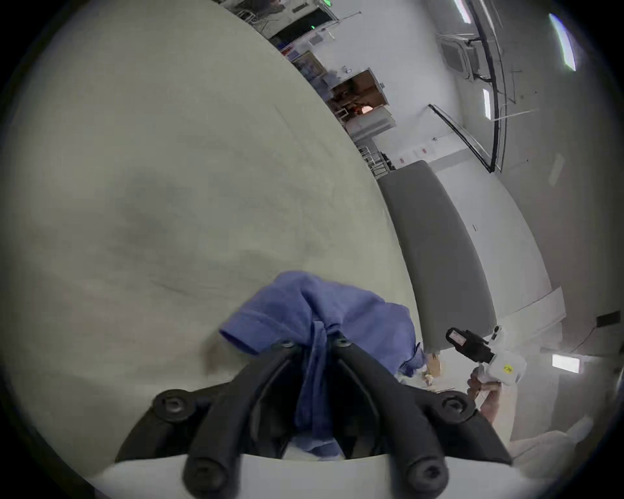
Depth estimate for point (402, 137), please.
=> I'd say 6.556 meters.
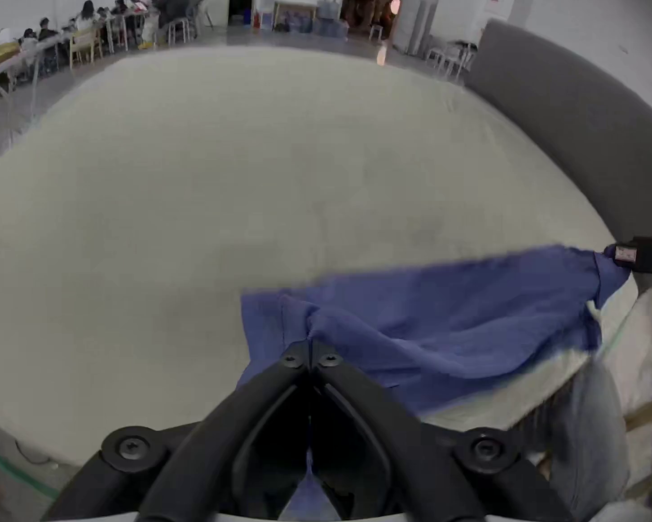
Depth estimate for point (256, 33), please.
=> I'd say 3.733 meters.
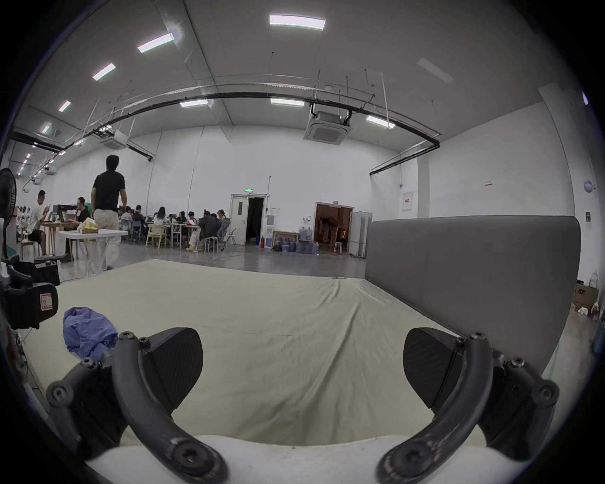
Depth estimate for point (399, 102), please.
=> I'd say 3.969 meters.
